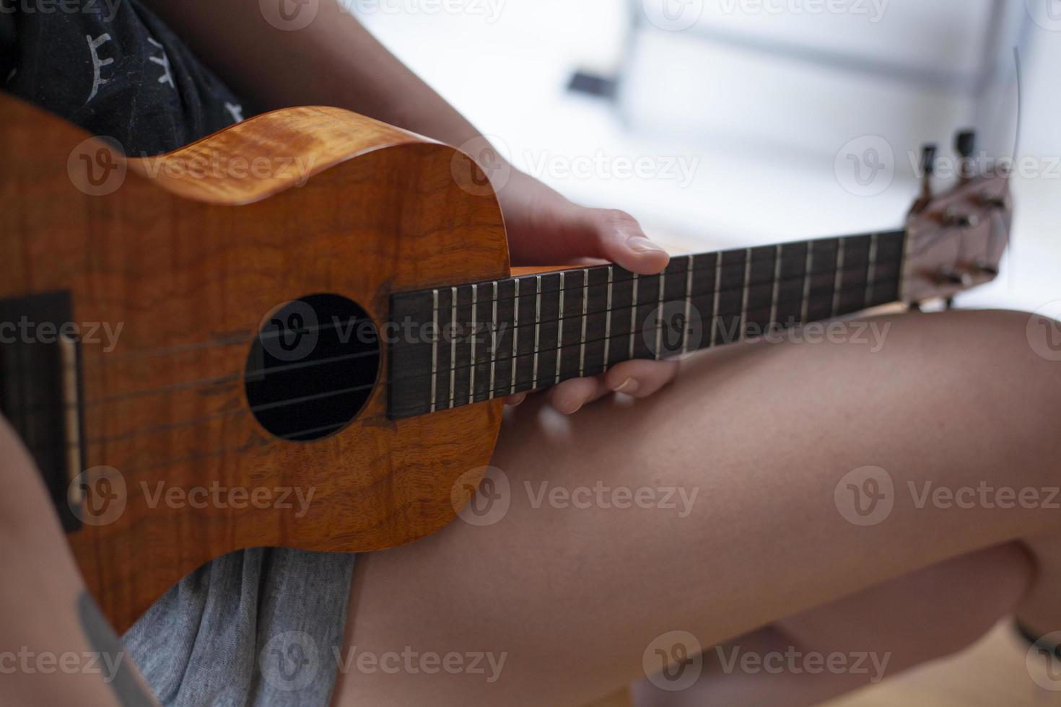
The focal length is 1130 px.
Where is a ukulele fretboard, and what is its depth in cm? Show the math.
Location: (621, 316)
Endpoints: (392, 358), (901, 261)
Span in pixels = √((901 - 392)² + (358 - 261)²) = 518 px
Actual span ≈ 23.5 cm
Depth = focal length × actual span / span in pixels = 1130 × 23.5 / 518 = 51.3 cm
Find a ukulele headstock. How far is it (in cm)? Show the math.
Location: (957, 229)
Endpoints: (927, 299), (972, 133)
Span in pixels = √((972 - 927)² + (299 - 133)²) = 172 px
Actual span ≈ 10.0 cm
Depth = focal length × actual span / span in pixels = 1130 × 10.0 / 172 = 65.7 cm
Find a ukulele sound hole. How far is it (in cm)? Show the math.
Location: (312, 367)
Endpoints: (273, 435), (350, 301)
Span in pixels = √((350 - 273)² + (435 - 301)²) = 155 px
Actual span ≈ 6.0 cm
Depth = focal length × actual span / span in pixels = 1130 × 6.0 / 155 = 43.7 cm
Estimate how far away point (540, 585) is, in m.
0.46
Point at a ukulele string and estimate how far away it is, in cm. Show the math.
Location: (368, 386)
Endpoints: (87, 444), (862, 285)
Span in pixels = √((862 - 87)² + (444 - 285)²) = 791 px
Actual span ≈ 30.5 cm
Depth = focal length × actual span / span in pixels = 1130 × 30.5 / 791 = 43.6 cm
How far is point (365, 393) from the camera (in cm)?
44.8
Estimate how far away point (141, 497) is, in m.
0.39
